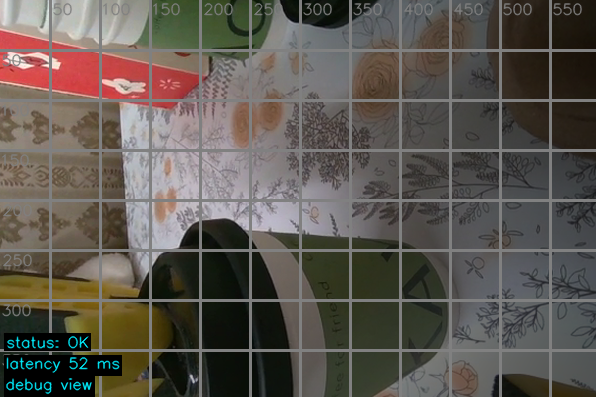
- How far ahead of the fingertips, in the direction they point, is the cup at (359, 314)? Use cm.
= 4.9
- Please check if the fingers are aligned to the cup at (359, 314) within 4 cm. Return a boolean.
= true
